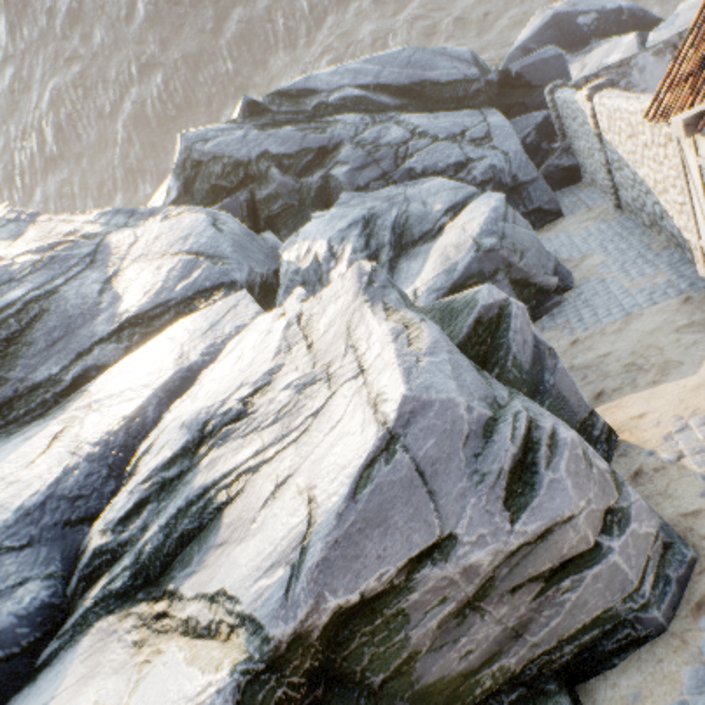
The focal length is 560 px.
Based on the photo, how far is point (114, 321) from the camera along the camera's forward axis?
11460 millimetres

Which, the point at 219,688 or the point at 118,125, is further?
the point at 118,125

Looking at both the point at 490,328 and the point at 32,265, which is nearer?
the point at 490,328

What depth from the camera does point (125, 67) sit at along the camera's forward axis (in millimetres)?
87336

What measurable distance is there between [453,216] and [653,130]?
179 inches

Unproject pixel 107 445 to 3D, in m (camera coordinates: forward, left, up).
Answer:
(7.45, 3.06, -1.21)

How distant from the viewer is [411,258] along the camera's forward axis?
12.5 metres

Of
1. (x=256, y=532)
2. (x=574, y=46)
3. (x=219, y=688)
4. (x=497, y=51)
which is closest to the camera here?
(x=219, y=688)

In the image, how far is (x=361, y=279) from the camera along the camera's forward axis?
6.38 meters

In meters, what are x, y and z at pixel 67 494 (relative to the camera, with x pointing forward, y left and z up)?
(6.94, 3.32, -1.71)

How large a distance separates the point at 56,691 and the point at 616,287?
10.9 m

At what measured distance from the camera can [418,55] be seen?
22.9 meters

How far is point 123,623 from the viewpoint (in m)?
5.17

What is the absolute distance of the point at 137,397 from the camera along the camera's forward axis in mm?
8197

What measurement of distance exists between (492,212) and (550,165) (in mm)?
9562

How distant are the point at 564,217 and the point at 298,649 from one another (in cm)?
1620

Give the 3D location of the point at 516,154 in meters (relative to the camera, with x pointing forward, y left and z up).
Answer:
(16.93, -5.02, 5.88)

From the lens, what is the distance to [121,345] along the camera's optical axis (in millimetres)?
10987

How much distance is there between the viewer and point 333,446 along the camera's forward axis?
4.56m

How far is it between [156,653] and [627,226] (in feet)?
45.0

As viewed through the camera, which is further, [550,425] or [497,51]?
[497,51]

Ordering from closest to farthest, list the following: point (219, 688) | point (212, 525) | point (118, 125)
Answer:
point (219, 688), point (212, 525), point (118, 125)

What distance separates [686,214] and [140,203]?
254 feet
